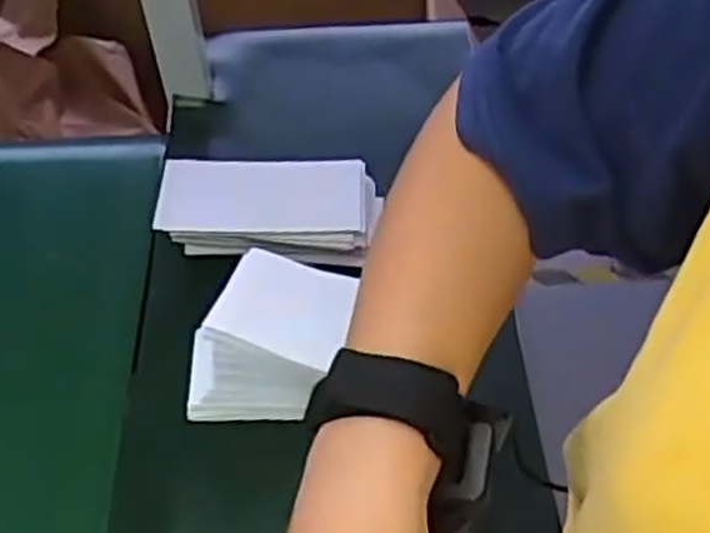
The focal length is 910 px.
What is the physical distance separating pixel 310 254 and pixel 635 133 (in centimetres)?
42.9

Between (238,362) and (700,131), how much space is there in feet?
1.239

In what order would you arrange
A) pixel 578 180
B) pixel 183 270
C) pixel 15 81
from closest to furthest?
pixel 578 180 → pixel 183 270 → pixel 15 81

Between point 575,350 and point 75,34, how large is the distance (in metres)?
0.942

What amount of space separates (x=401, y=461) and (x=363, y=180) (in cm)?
46.9

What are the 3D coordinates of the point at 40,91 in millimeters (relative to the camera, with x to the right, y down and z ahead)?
(-414, -230, 1211)

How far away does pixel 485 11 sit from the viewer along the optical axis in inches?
77.51

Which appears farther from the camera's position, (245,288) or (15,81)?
(15,81)

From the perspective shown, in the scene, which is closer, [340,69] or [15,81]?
[340,69]

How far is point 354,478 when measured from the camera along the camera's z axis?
0.299 m

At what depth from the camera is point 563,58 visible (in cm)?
32.8

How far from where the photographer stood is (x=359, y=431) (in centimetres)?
30.7

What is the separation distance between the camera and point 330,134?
0.874 metres

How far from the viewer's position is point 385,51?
88.0 cm

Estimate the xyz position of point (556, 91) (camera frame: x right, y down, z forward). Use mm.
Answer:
(74, -64, 330)

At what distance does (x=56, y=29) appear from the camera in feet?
4.192

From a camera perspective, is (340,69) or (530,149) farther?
(340,69)

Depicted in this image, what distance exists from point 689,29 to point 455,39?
61.8 cm

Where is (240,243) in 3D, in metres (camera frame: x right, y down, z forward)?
(-0.089, -0.018, 0.713)

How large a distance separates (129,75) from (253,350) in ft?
2.608

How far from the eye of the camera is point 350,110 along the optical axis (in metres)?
0.872

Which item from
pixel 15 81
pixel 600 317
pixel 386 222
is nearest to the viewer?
pixel 386 222

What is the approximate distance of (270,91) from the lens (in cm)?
85.5
